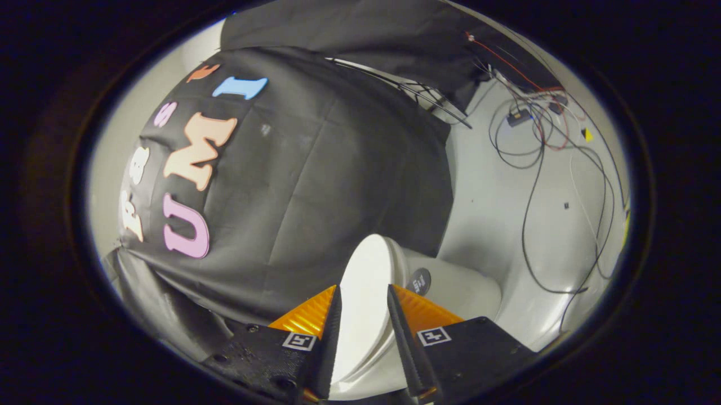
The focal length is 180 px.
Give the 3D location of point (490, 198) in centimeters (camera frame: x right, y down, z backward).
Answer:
(37.2, -2.6, -44.6)

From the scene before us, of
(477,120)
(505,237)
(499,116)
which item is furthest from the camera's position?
(477,120)

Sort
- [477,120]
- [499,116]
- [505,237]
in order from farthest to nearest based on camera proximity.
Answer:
[477,120] → [499,116] → [505,237]

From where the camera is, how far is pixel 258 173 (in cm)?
54.3

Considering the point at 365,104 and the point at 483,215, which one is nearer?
the point at 483,215

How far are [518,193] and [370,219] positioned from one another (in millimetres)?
469

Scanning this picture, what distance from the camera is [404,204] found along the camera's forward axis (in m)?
0.624

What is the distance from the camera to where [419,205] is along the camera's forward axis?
2.063 ft

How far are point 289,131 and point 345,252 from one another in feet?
1.724

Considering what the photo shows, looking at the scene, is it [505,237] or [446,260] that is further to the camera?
[446,260]

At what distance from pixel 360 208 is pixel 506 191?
0.461m

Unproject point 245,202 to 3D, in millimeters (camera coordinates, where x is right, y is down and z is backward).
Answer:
(-426, -15, -545)

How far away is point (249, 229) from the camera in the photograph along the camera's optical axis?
0.550 metres

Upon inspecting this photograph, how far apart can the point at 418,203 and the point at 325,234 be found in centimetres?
34.2

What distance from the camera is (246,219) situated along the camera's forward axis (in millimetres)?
548

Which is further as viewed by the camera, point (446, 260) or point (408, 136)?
point (408, 136)

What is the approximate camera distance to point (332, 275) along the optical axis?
59.2 cm

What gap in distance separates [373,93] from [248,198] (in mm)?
690

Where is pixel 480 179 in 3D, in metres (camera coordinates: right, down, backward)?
(0.387, -0.106, -0.519)

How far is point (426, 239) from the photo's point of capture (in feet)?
2.030

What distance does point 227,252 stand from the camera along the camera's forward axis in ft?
1.781

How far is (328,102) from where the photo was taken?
1.825 feet

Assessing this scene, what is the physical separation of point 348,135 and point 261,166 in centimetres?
32.7
